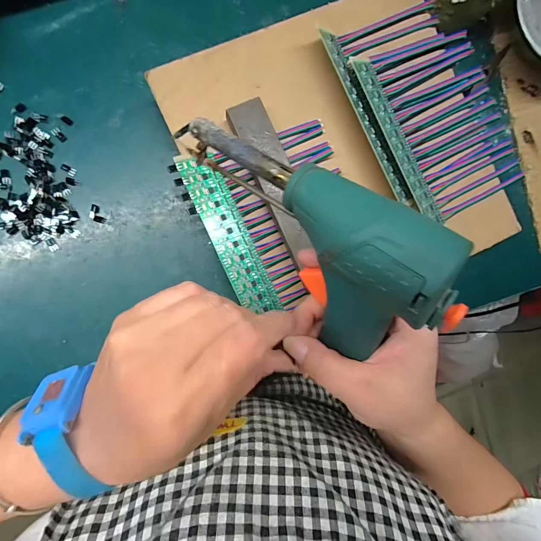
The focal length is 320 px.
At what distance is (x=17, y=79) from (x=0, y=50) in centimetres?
2.4

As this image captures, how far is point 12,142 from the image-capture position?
0.275m

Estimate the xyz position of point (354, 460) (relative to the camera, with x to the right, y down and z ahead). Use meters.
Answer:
(0.059, 0.133, 0.223)

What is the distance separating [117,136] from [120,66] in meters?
0.064

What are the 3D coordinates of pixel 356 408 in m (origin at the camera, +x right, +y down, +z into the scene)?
(0.049, 0.079, 0.182)

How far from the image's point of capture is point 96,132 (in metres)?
0.289

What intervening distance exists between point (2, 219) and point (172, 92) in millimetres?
181

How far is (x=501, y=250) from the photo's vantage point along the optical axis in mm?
340

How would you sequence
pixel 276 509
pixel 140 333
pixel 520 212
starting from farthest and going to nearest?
pixel 520 212 → pixel 276 509 → pixel 140 333

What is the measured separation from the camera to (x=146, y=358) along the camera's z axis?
136mm

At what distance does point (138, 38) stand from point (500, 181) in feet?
1.202

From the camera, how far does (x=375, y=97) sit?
27.1cm

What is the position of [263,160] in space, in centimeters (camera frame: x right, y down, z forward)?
(-0.4, -6.1, 17.5)

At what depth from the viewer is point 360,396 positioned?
0.595 ft

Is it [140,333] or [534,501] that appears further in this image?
[534,501]

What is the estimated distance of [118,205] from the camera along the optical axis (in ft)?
0.955

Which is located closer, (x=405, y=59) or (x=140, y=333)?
(x=140, y=333)

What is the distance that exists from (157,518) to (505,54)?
51.9cm

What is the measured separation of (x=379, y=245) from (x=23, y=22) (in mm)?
357

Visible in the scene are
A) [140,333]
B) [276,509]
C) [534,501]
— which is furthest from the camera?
[534,501]

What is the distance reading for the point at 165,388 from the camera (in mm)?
130

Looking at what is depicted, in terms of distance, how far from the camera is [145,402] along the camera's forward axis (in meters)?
0.128

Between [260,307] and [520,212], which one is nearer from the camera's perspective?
[260,307]
